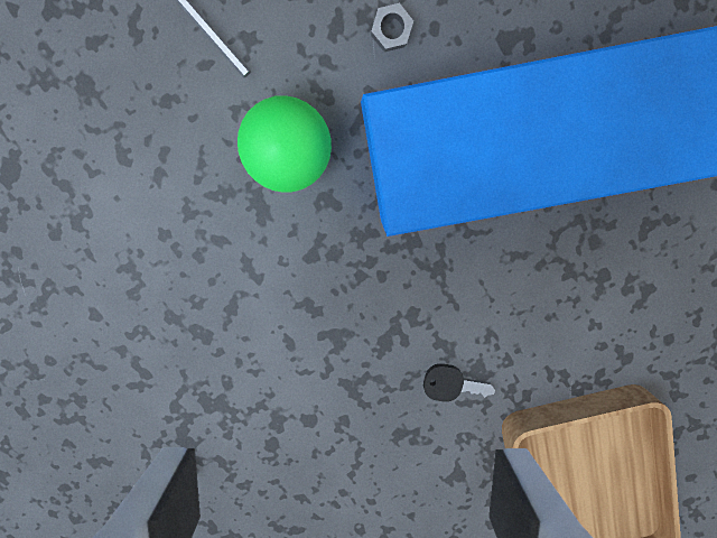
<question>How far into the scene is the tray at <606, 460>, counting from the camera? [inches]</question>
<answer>10.4 inches</answer>
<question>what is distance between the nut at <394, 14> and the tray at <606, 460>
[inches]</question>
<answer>10.4 inches</answer>
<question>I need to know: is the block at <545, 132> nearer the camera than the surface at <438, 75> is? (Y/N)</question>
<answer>Y</answer>
